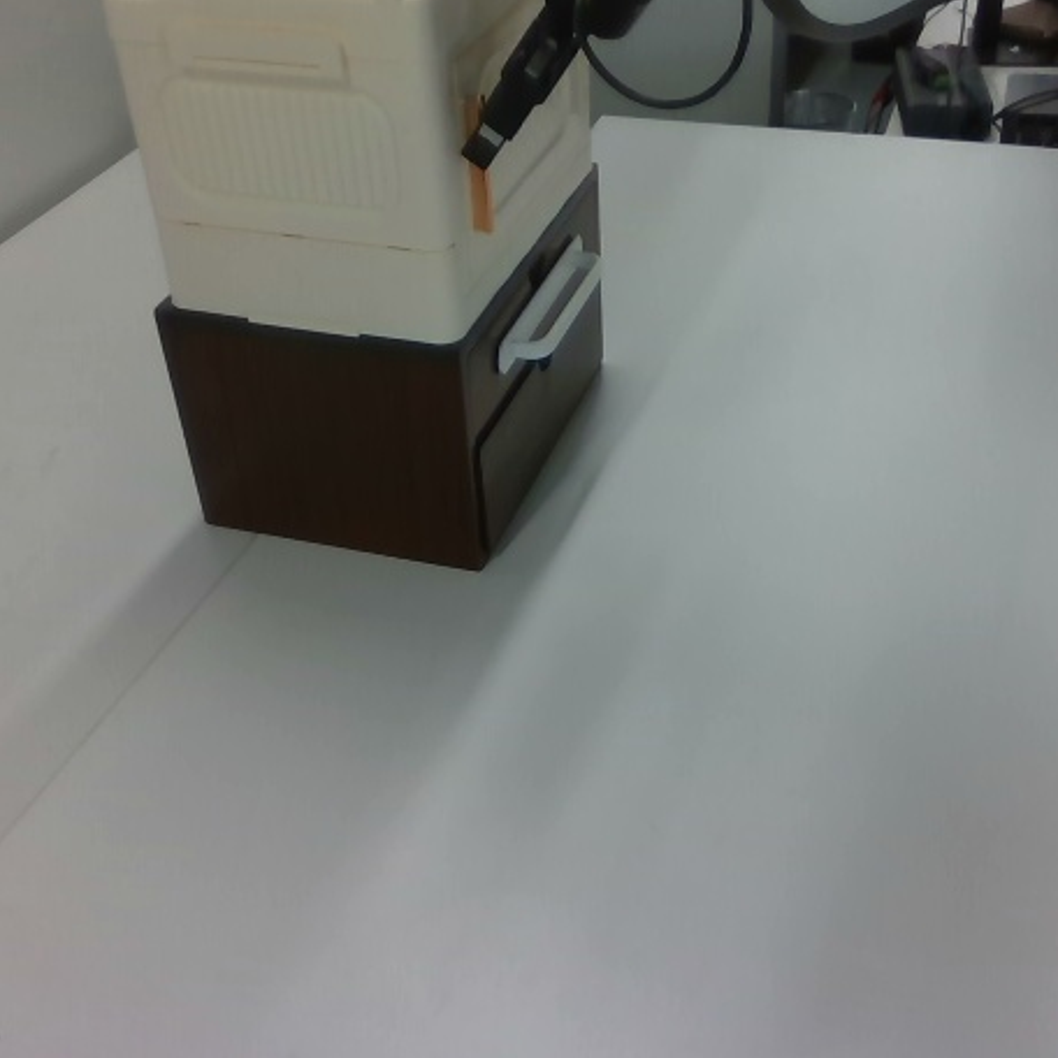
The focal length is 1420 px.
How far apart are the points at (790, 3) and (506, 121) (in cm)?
22.0
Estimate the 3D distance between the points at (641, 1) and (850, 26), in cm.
16.0
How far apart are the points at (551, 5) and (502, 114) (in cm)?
7.6
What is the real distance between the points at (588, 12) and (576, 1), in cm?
1.0
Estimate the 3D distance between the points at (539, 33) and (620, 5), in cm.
5.4
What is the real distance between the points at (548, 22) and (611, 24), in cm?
3.9
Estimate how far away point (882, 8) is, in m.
0.752
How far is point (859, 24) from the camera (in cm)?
76.2
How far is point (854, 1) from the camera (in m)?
0.747
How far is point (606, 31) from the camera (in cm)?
88.5
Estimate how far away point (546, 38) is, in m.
0.891
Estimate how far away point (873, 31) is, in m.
0.773
